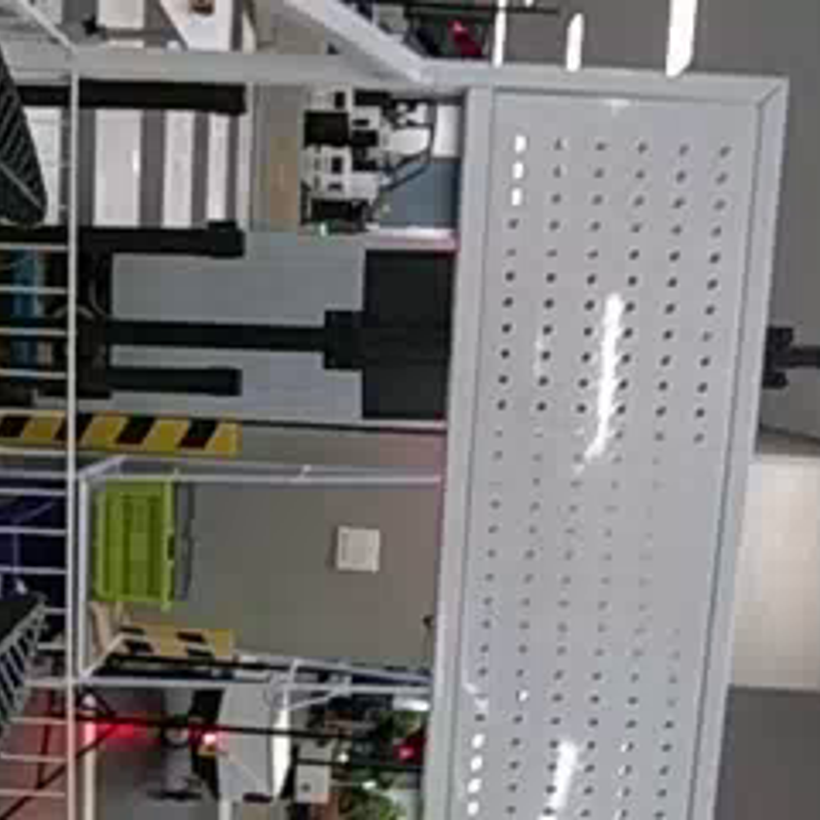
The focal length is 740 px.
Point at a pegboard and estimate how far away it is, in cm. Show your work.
Location: (616, 186)
Edge pixels: (452, 449), (741, 466)
Span in pixels = sqrt((741 - 452)^2 + (466 - 449)^2) = 289 px
True span: about 18.3 cm
Depth = focal length * true span / span in pixels = 740 * 18.3 / 289 = 46.9 cm
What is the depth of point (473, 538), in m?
0.477
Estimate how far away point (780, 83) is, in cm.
43.1
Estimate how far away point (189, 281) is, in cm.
221.0
